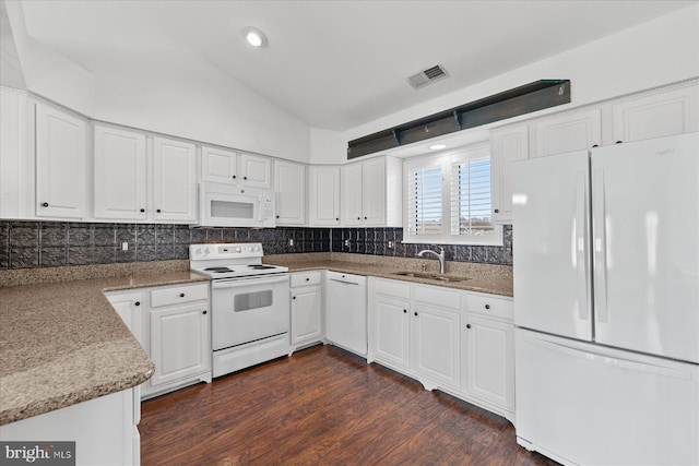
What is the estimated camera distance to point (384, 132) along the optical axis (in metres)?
3.40

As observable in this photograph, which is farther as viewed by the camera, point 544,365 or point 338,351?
point 338,351

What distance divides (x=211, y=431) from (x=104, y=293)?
121cm

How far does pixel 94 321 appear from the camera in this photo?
1.34 meters

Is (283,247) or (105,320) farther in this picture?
(283,247)

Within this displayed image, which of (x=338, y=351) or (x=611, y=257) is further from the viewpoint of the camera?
(x=338, y=351)

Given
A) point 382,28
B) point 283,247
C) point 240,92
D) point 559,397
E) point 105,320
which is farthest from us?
point 283,247

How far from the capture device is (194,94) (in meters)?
3.00

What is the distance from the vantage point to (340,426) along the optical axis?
2127 mm

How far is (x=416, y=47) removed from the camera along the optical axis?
2387mm

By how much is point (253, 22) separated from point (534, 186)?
2.44 meters

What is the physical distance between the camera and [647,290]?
1475mm

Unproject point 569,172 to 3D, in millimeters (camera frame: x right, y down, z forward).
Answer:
(1215, -332, 1721)

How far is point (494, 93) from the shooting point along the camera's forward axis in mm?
2506

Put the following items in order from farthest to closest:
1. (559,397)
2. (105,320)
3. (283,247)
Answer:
(283,247) → (559,397) → (105,320)

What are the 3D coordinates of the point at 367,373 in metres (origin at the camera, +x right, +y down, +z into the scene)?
(0.17, 1.31, 2.89)

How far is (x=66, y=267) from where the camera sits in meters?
2.53

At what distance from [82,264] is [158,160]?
1069 mm

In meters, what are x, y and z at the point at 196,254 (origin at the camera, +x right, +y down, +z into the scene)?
(-1.55, 0.22, 3.14)

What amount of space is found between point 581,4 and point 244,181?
9.94 ft

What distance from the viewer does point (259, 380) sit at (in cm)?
277

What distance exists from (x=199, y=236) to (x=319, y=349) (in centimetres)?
179

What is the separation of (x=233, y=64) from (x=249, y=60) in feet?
0.73
